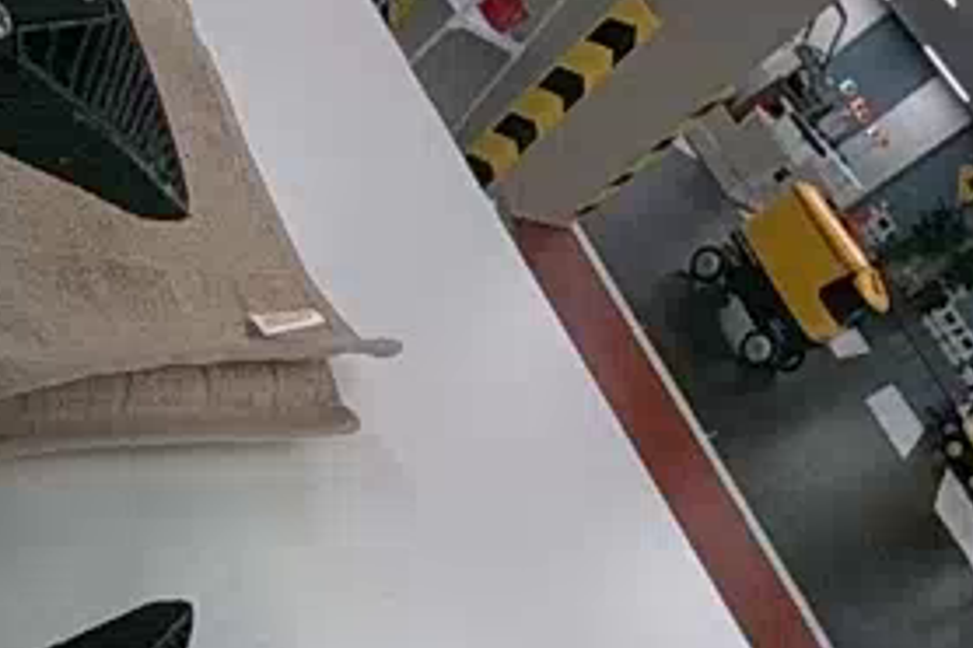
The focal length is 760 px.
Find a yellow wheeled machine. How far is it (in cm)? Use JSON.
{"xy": [792, 267], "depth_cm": 379.8}
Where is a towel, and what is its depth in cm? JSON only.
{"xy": [61, 334], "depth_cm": 24.0}
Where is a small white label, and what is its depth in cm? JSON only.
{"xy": [274, 324], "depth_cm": 31.7}
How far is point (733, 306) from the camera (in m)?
4.550
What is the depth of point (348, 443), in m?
0.319
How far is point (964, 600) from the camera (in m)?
4.719
